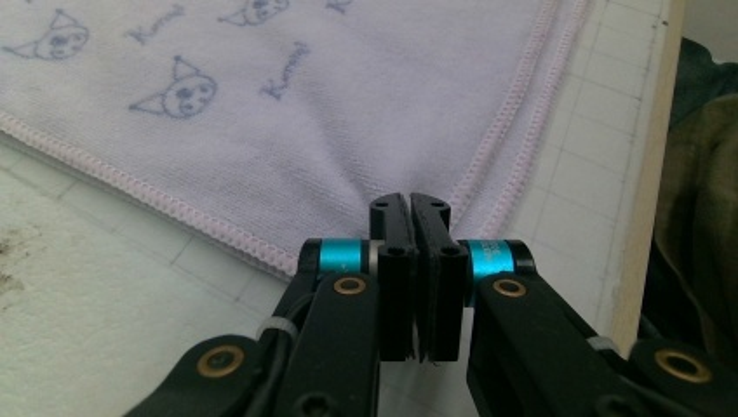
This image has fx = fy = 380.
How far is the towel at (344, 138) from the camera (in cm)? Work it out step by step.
True size ≈ 18.9 cm
Endpoints: (14, 138), (538, 138)
Size in pixels = 538 − 14 = 524 px
Depth = focal length × true size ÷ size in pixels = 380 × 18.9 ÷ 524 = 13.7 cm
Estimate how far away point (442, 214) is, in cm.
9.2
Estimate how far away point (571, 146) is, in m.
0.138
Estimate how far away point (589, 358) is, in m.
0.054
